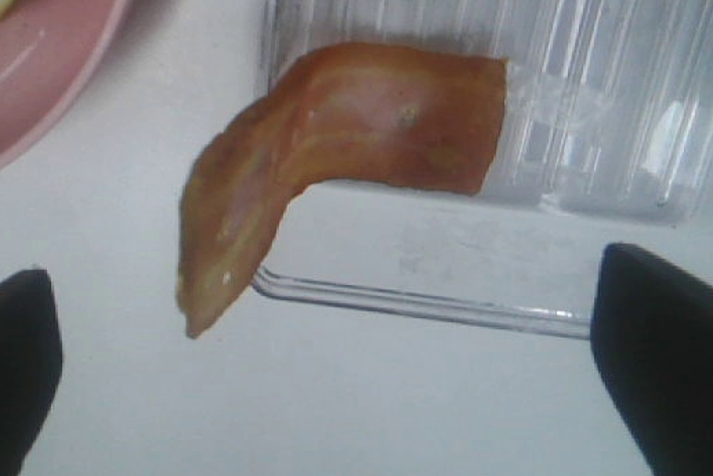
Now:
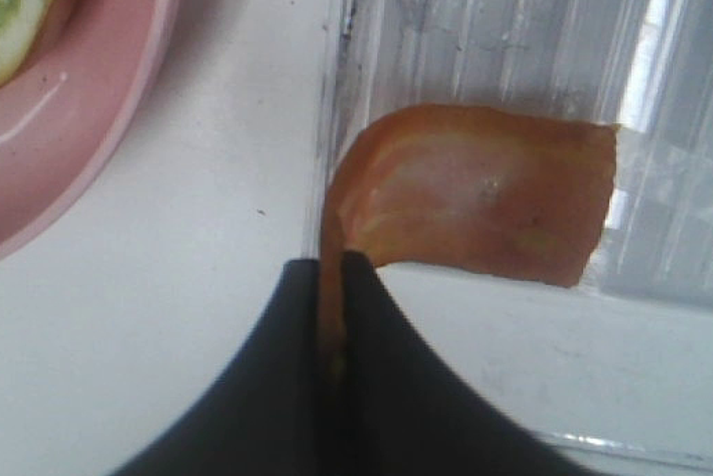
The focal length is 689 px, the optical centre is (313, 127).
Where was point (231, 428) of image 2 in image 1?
on the gripper
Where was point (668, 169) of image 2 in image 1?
[549, 97]
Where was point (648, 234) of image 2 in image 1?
[535, 152]
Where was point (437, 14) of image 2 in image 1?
out of view
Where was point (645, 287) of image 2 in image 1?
[535, 197]
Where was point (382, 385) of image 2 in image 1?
on the gripper
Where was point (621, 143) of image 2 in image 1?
[510, 74]
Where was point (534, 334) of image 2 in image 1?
[447, 242]
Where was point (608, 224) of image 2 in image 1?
[502, 142]
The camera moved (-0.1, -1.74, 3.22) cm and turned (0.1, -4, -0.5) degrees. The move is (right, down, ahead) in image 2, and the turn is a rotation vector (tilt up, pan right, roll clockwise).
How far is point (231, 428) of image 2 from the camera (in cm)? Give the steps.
Match in image 1: it moves with the camera, so can't triangulate
Estimated depth ~ 7.0 cm
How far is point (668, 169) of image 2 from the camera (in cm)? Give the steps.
Match in image 1: (549, 97)
Lens distortion: small
With the camera's turn undone = (549, 97) rotated by (-0.1, 4, 0.5) degrees = (604, 100)
Disparity in y = 100 - 169 = -69 px
Pixels from centre = 100 - 127 = -27 px
Depth = (focal length * move down - pixels from centre * move ahead) / disparity = (689 * (-1.74) - (-27) * 3.22) / (-69) = (-1198.86 - (-86.94)) / (-69) = -1111.92 / (-69) = 16.1 cm
